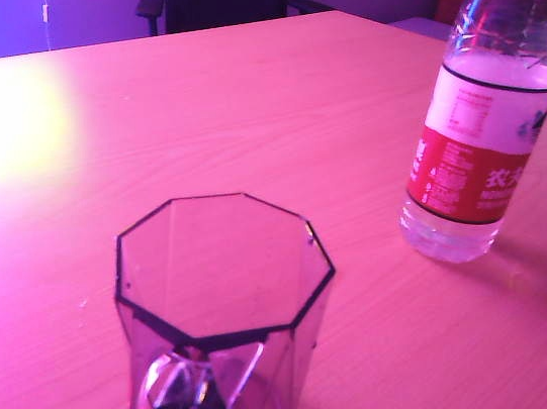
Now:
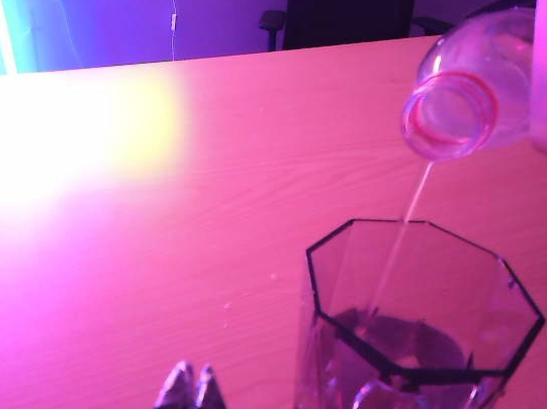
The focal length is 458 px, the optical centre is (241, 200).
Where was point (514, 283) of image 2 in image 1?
[313, 240]
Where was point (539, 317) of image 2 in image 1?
[330, 269]
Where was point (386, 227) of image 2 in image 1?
[206, 203]
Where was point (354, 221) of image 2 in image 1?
[173, 201]
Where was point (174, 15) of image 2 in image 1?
[45, 6]
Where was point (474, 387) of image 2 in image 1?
[260, 345]
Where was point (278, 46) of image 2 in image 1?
[160, 31]
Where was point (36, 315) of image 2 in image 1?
out of view
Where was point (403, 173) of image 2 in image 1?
[266, 150]
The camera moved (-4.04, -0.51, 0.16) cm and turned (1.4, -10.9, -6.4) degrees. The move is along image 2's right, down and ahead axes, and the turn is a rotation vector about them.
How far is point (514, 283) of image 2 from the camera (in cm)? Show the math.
In image 1: (313, 240)
Lens distortion: small
With the camera's turn undone = (313, 240) rotated by (-1.4, 10.9, 6.4) degrees = (400, 267)
Shift in x = 400 - 514 = -114 px
Pixels from centre = 400 - 241 = 159 px
Depth = (focal length * move right - pixels from centre * move ahead) / shift = (458 * (-4.04) - 159 * 0.16) / (-114) = (-1850.32 - 25.44) / (-114) = -1875.76 / (-114) = 16.5 cm
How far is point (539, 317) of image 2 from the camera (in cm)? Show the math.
In image 1: (330, 269)
Lens distortion: small
With the camera's turn undone = (330, 269) rotated by (-1.4, 10.9, 6.4) degrees = (416, 300)
Shift in x = 416 - 539 = -123 px
Pixels from centre = 416 - 241 = 175 px
Depth = (focal length * move right - pixels from centre * move ahead) / shift = (458 * (-4.04) - 175 * 0.16) / (-123) = (-1850.32 - 28) / (-123) = -1878.32 / (-123) = 15.3 cm
